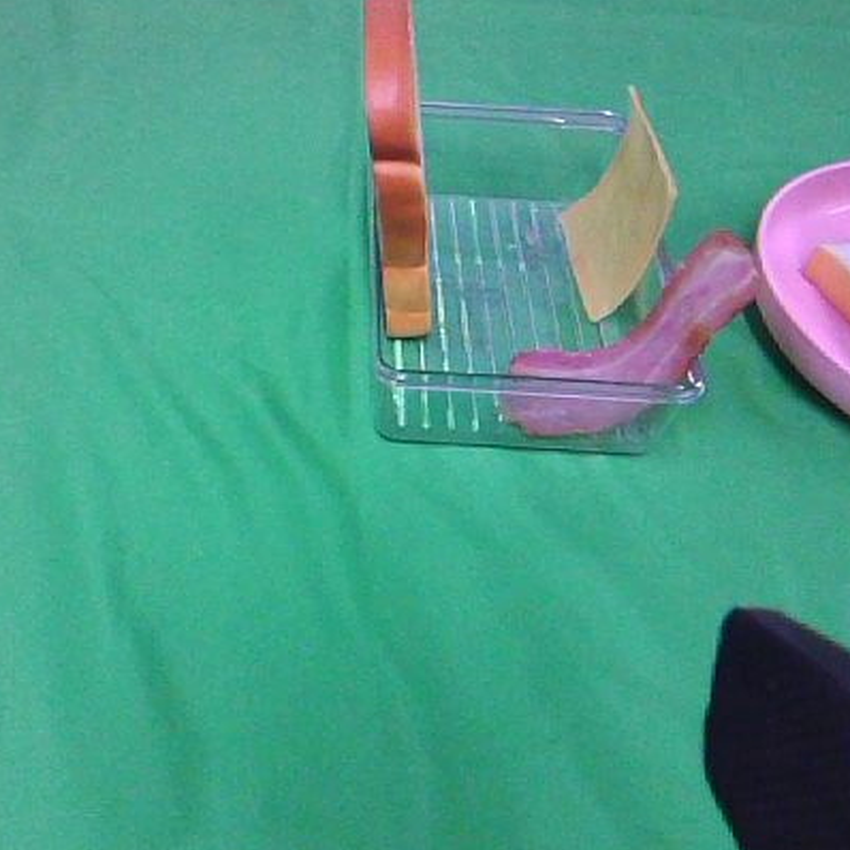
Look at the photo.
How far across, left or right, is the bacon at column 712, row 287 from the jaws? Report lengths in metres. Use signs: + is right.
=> 0.178
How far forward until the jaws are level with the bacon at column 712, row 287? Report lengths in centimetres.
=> 31.6
